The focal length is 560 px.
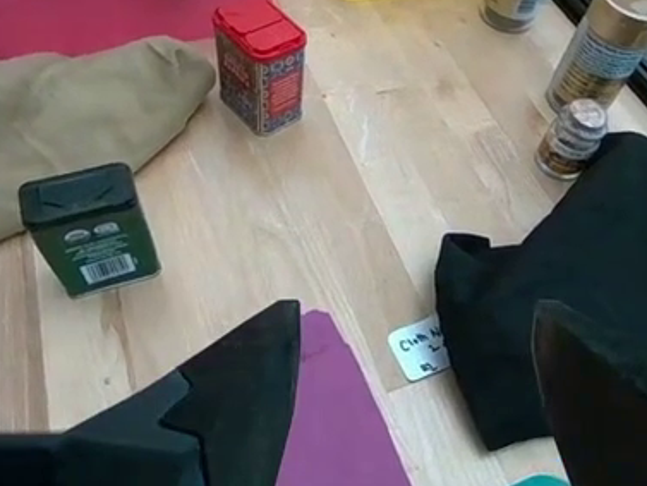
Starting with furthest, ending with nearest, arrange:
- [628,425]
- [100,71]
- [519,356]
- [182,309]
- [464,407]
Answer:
[100,71]
[182,309]
[464,407]
[519,356]
[628,425]

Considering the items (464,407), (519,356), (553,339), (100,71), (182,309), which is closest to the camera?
(553,339)

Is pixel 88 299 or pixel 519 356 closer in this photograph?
pixel 519 356

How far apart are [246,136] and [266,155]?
1.02 inches

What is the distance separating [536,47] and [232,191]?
34.9 centimetres

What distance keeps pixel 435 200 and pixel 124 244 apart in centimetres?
22.7

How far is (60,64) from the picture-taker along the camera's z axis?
1.383ft

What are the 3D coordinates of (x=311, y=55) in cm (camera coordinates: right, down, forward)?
(-1.1, -17.2, 50.8)

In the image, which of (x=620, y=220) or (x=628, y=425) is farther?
(x=620, y=220)

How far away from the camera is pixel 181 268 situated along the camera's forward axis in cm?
38.2

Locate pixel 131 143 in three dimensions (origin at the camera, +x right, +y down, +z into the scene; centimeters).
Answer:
(-13.8, -7.2, 41.1)

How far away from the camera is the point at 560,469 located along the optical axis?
0.326m

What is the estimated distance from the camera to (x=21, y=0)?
428mm

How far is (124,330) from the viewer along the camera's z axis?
35.6 cm

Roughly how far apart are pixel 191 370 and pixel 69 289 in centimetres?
31.2

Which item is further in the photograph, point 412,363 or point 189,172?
point 189,172

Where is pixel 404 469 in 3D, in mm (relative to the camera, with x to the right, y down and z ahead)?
(45, 124, 306)

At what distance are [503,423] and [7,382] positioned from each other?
0.942 feet

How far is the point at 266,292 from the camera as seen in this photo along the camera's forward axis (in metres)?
0.376

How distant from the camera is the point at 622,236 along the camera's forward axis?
369 millimetres

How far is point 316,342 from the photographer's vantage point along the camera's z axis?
1.106 feet

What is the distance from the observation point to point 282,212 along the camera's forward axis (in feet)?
1.355

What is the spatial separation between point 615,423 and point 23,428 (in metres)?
0.331
